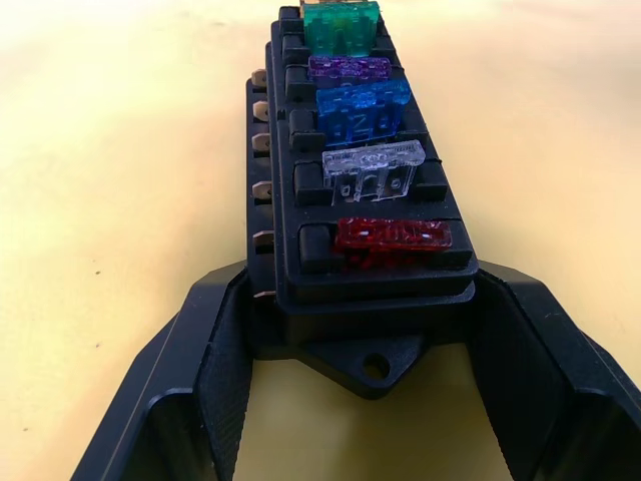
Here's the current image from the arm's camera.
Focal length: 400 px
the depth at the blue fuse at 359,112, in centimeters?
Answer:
around 9.2 cm
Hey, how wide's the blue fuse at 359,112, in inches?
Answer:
around 0.5 in
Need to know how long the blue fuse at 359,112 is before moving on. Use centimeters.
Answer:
around 2.1 cm
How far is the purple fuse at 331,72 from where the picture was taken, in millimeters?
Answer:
around 106 mm
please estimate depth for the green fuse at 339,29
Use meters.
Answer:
around 0.117 m
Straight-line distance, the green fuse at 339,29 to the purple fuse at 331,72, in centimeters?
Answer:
around 2.1 cm
